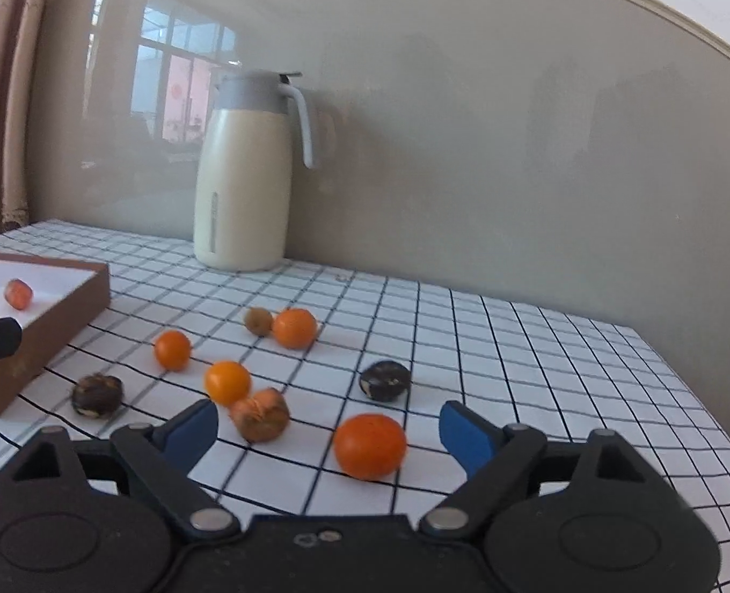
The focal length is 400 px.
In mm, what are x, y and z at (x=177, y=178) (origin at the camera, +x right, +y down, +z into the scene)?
(-318, -207, 615)

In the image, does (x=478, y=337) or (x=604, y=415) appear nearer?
(x=604, y=415)

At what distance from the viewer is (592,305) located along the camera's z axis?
0.581 m

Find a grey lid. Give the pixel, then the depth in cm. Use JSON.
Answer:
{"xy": [253, 93], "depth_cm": 45.2}

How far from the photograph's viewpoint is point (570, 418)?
315 millimetres

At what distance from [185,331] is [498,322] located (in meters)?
0.375

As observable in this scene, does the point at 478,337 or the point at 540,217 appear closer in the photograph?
the point at 478,337

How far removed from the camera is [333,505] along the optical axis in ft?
0.662

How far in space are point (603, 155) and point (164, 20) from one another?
30.40 inches

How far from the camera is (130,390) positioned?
0.842 ft

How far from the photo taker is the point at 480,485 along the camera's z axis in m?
0.067

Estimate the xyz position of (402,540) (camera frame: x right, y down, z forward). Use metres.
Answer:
(0.006, 0.037, 0.053)

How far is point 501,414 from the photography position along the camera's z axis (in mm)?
311

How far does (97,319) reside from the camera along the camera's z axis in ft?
1.114

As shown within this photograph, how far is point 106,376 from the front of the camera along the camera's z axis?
0.762 ft

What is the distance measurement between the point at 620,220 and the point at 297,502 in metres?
0.603

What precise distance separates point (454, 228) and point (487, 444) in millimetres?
509

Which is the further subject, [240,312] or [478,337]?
[478,337]
